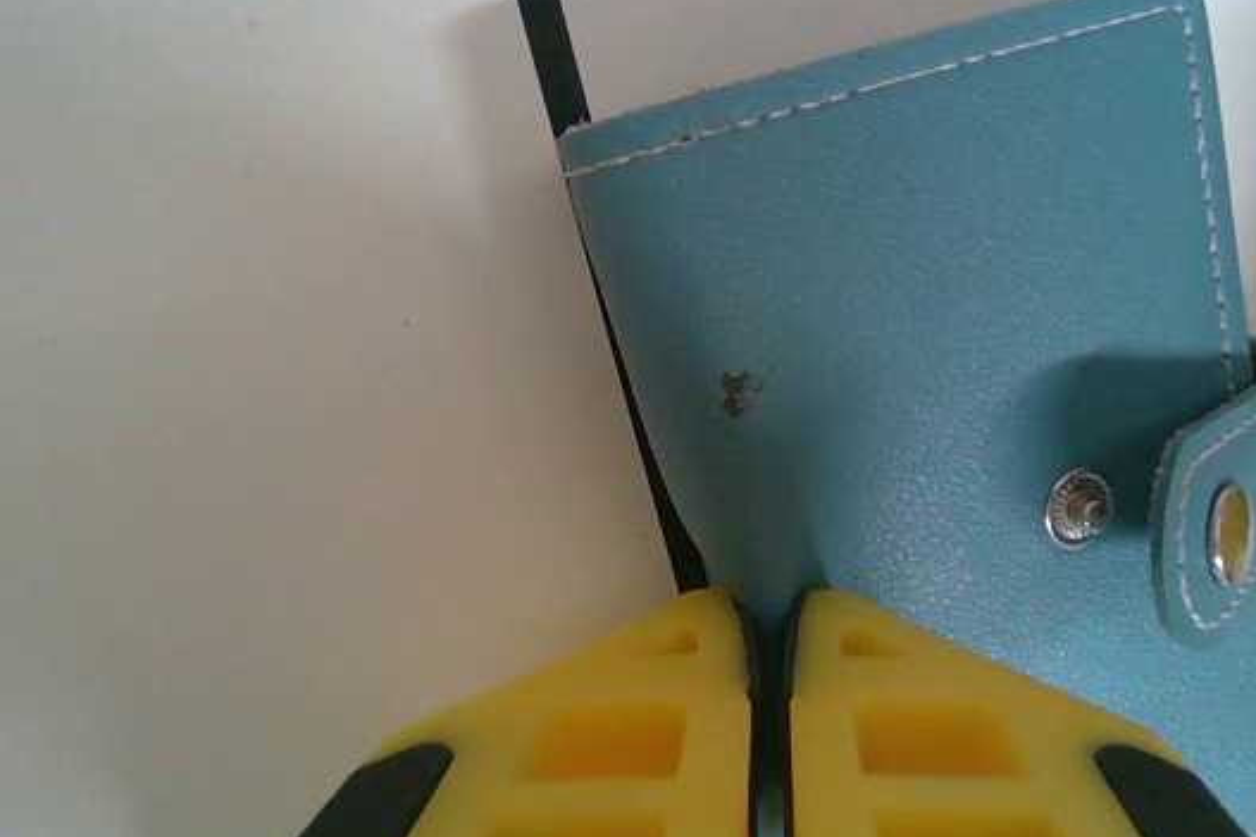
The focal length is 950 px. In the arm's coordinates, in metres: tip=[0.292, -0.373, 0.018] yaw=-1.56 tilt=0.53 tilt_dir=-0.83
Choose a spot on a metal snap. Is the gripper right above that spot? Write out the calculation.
Metal snap: at (1078, 513)
Going straight down, the gripper lands at: (730, 598)
Offset right in the image ≈ 0.032 m
Offset up in the image ≈ 0.011 m
Image right, in the arm's axes = (cos(yaw), sin(yaw)) = (cos(-1.56), sin(-1.56)) = (0.011, -1.000)
Image up, in the arm's axes = (-sin(yaw), cos(yaw)) = (1.000, 0.011)
Move = offset right · image right + offset up · image up = 0.032 · (0.011, -1.000) + 0.011 · (1.000, 0.011) = (0.011, -0.032) m
Target = tip + move = (0.292, -0.373) + (0.011, -0.032) = (0.303, -0.405) m
Distance to move = √(0.011² + (-0.032)²) = 0.034 m
Lined up (within 0.02 m)? 0.034 ≥ 0.02, so no
